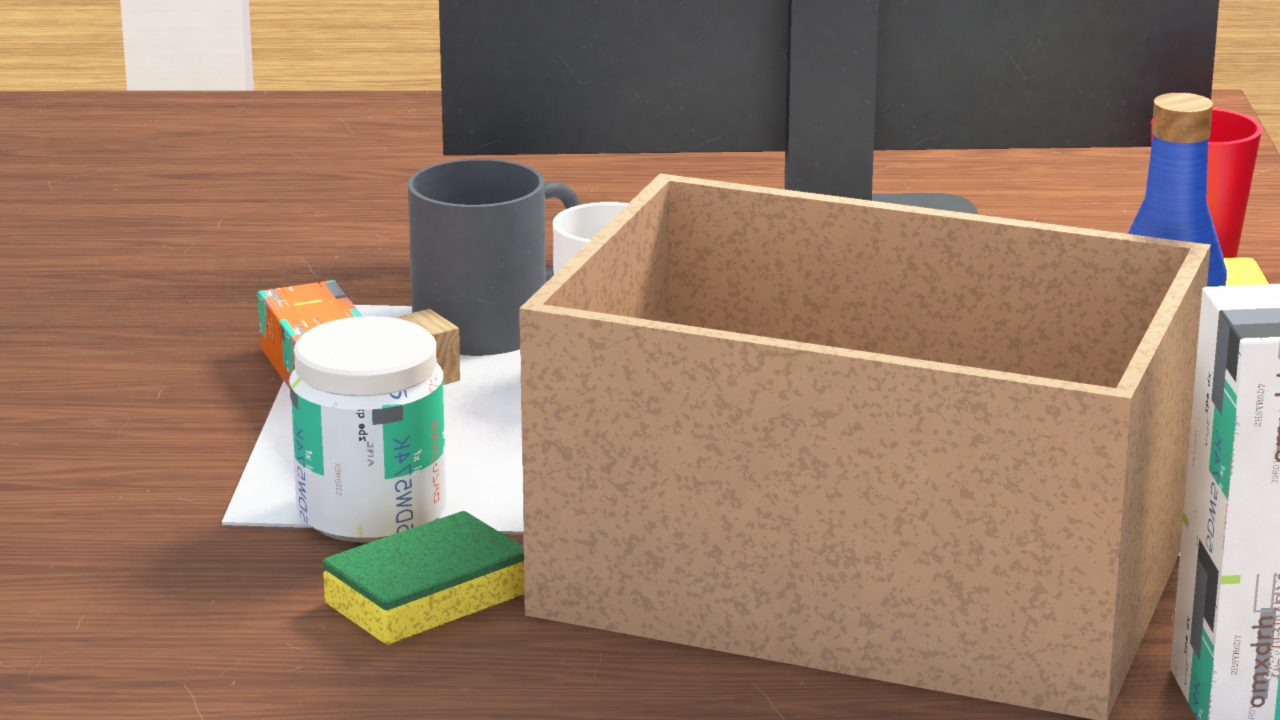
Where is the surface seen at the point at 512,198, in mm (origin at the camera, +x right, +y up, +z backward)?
(-80, 101, -1828)

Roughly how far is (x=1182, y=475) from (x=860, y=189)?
435 mm

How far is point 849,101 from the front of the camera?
6.149 feet

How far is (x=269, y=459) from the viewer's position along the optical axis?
165.9cm

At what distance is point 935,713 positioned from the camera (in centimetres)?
140.9

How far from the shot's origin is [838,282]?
1.573 meters

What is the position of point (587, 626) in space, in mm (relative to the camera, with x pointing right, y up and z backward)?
(-27, -135, -1482)

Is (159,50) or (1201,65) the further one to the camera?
(159,50)

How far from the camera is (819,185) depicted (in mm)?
1897

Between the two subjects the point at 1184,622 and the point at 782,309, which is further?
the point at 782,309

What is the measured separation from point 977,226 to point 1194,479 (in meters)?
0.209

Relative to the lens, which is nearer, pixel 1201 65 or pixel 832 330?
pixel 832 330

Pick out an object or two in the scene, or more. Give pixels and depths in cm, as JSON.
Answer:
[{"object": "monitor", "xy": [815, 78], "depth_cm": 186.7}, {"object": "mug", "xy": [480, 246], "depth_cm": 176.1}]

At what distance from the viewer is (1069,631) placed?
138.6cm

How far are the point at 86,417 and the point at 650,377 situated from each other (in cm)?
44.7

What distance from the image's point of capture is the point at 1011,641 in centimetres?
139.9

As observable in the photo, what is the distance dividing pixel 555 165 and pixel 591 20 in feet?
0.797

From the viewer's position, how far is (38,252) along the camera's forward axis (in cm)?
195.0
